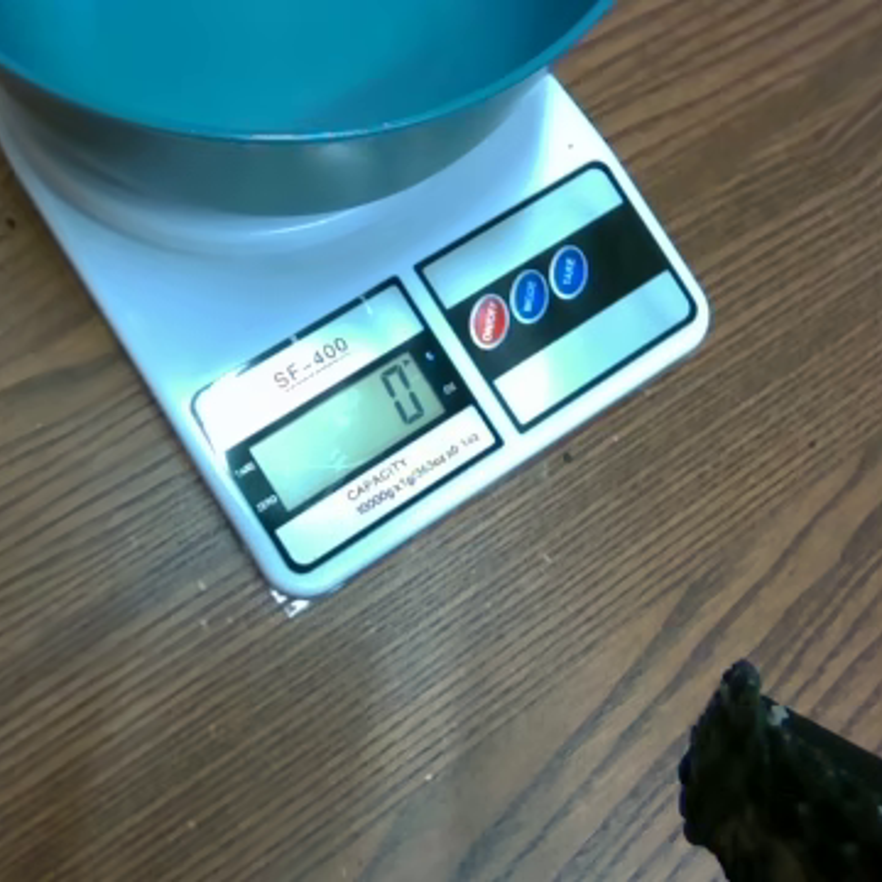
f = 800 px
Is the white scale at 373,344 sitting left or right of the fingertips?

right

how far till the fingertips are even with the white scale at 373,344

roughly 13.7 cm

